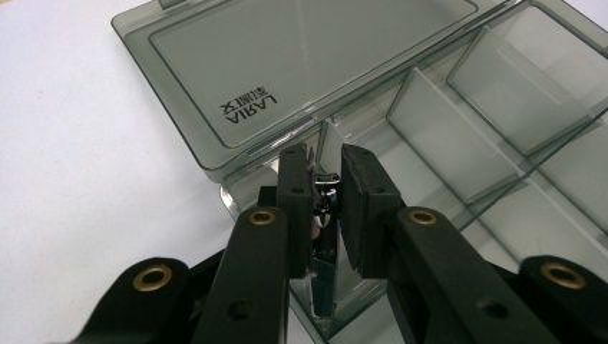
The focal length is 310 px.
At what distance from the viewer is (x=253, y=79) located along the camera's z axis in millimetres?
172

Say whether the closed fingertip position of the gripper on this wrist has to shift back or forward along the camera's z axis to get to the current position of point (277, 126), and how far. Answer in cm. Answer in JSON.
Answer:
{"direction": "forward", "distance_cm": 3.3}

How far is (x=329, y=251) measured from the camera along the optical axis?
94 mm

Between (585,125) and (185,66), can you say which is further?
(185,66)

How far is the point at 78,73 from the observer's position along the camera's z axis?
0.576ft

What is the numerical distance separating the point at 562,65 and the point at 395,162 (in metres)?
0.105

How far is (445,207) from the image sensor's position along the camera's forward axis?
156 millimetres

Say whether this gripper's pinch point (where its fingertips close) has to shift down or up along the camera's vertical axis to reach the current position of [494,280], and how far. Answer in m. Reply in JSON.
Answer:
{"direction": "down", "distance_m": 0.017}

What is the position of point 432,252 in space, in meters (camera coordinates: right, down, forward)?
(0.025, 0.016, 0.060)

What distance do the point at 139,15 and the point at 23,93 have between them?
0.077 meters

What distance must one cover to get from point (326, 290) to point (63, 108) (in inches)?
6.70

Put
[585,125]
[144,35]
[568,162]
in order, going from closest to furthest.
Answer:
[585,125], [568,162], [144,35]

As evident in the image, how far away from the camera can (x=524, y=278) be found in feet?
0.192

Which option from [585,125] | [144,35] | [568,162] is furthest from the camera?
[144,35]

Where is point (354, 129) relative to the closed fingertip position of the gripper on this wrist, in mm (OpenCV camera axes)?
(17, -25, 57)

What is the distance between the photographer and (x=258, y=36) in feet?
0.614

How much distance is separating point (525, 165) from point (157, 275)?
182 mm

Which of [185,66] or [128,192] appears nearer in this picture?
[128,192]

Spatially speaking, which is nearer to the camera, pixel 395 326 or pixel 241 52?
pixel 395 326

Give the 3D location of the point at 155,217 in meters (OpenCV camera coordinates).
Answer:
(-0.070, 0.021, 0.147)

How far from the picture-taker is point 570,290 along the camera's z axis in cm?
5.4

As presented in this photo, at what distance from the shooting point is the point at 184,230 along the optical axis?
145 mm

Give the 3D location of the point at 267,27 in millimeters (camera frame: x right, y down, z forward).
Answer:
(-23, -89, 190)

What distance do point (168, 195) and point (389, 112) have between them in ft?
0.397

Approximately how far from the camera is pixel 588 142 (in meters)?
0.139

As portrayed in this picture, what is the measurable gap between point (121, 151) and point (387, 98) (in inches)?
5.48

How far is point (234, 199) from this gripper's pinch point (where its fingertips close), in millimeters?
57
